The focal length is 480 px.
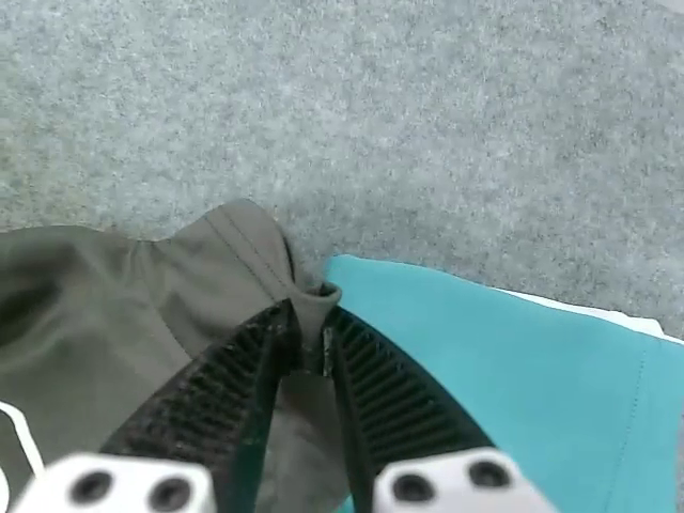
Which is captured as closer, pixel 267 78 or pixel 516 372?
pixel 516 372

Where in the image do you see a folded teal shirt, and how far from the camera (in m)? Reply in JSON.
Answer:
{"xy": [514, 362], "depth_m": 0.203}

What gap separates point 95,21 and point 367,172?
15.0 cm

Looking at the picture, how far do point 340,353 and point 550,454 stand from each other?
130mm

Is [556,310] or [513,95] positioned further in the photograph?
[513,95]

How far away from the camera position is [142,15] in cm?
23.9

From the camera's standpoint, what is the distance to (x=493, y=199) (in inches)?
10.02

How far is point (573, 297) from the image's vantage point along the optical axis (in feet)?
0.834

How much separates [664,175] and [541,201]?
76 millimetres

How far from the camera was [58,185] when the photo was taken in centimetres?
22.5

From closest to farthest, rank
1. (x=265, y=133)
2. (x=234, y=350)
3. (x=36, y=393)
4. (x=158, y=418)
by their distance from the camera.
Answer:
1. (x=158, y=418)
2. (x=234, y=350)
3. (x=36, y=393)
4. (x=265, y=133)

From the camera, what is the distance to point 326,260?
23.9cm

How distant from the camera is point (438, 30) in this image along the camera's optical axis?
0.261m

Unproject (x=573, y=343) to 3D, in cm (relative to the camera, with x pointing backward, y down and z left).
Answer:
(-21.2, 4.0, -10.3)

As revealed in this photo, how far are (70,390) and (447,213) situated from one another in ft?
0.609

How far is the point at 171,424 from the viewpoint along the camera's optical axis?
8.8cm

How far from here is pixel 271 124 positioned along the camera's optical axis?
242 millimetres

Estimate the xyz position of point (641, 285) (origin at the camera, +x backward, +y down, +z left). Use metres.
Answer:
(-0.261, 0.019, -0.163)
